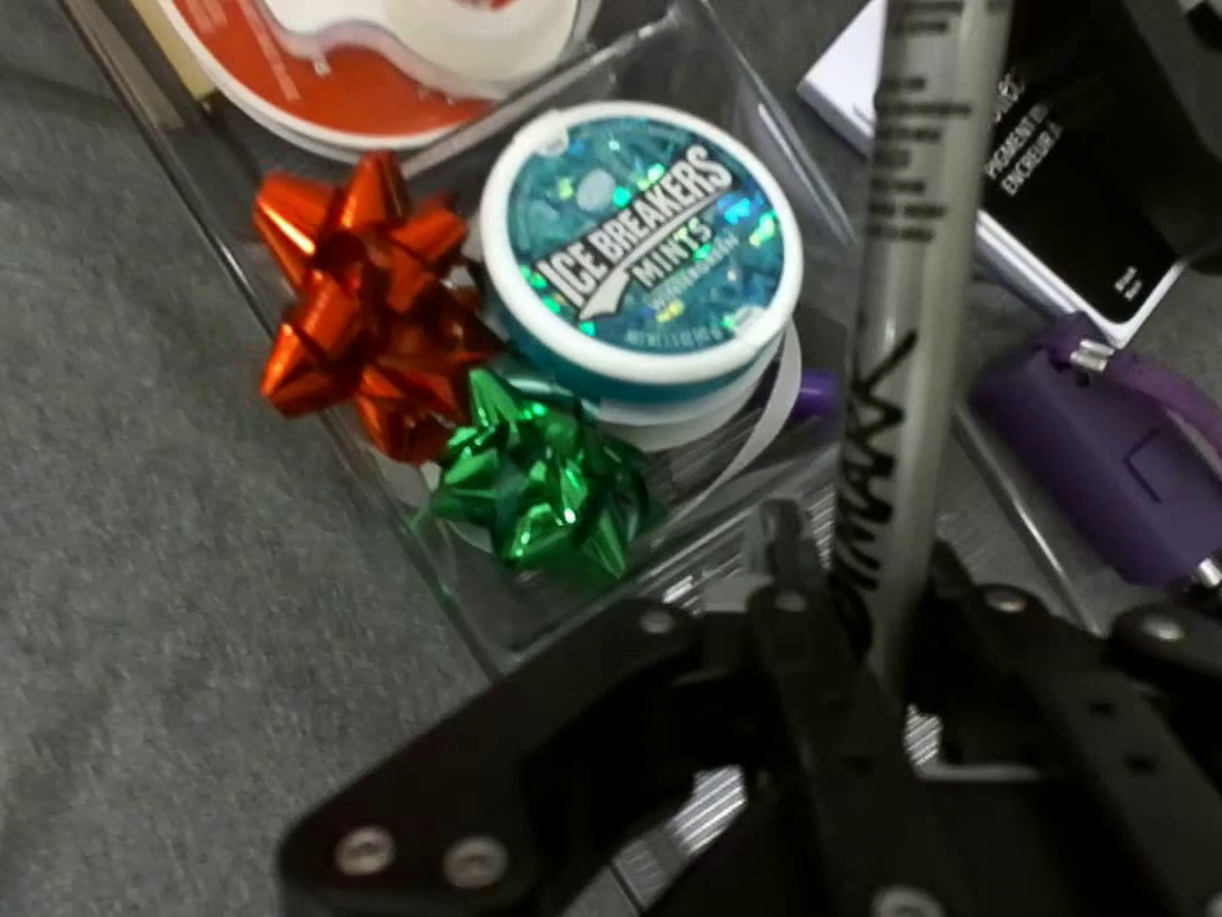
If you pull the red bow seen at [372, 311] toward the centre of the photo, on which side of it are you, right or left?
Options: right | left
right
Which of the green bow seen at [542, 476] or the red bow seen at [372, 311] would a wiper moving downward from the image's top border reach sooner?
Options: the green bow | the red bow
the red bow
